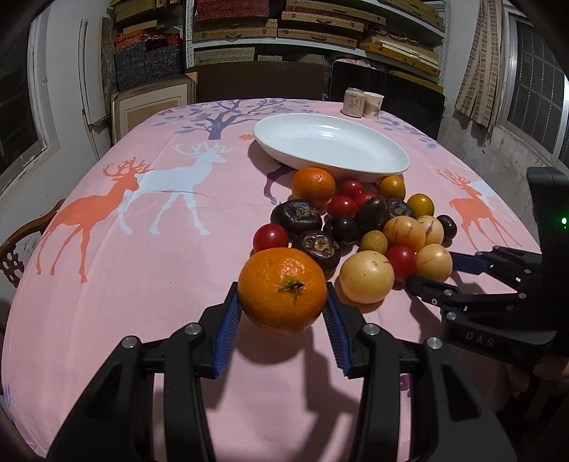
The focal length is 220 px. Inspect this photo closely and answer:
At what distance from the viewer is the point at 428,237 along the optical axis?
0.605 ft

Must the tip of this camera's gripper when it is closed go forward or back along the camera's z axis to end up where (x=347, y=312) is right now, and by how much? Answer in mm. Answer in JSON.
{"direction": "back", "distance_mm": 45}

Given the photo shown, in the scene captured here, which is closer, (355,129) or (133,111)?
(355,129)

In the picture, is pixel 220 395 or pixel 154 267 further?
pixel 154 267

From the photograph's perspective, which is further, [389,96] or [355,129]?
[389,96]

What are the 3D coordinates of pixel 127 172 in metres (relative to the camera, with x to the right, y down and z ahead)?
(-0.233, -0.094, 0.262)

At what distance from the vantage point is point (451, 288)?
0.122 m

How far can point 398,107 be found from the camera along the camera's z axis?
47.73 inches

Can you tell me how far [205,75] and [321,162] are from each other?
4.440ft

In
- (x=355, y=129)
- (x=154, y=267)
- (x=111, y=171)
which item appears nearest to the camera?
(x=154, y=267)

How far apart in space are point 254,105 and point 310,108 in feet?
0.560

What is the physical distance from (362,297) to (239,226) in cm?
12.8

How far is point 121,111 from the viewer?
1021 millimetres

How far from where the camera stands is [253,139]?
0.370 m

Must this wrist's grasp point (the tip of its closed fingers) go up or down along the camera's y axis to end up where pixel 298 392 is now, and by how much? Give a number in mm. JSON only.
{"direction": "down", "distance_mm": 61}

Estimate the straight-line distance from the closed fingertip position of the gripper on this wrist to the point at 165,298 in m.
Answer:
0.090

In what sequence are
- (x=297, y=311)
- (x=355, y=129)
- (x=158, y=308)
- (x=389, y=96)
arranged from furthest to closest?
(x=389, y=96)
(x=355, y=129)
(x=158, y=308)
(x=297, y=311)

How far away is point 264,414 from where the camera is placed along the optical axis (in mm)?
95

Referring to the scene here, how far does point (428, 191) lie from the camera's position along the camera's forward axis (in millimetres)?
295

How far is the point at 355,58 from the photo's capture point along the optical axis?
43.10 inches

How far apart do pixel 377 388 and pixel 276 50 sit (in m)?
1.623

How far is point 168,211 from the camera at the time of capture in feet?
0.706

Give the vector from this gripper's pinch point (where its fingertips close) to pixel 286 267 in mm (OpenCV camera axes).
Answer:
(3, -20, -31)

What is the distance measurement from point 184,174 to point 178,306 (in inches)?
7.63

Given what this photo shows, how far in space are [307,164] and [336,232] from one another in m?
0.099

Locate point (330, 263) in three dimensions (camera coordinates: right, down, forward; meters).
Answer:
(0.038, 0.023, 0.165)

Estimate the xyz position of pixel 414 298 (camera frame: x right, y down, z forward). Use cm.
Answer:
(11.5, 5.6, 15.8)
